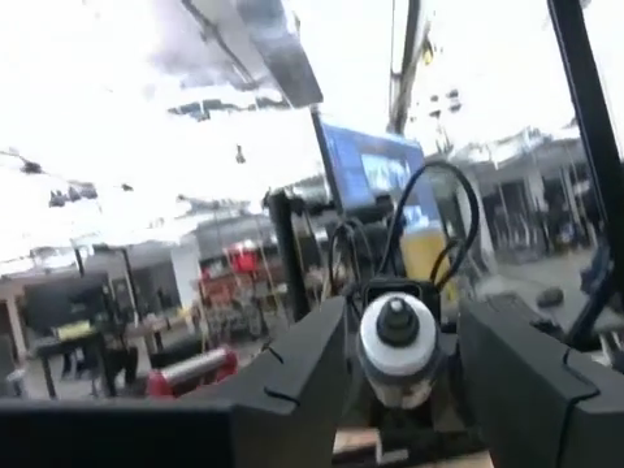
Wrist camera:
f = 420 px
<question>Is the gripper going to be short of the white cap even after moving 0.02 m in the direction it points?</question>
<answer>yes</answer>
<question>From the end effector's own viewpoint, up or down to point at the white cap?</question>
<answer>down</answer>
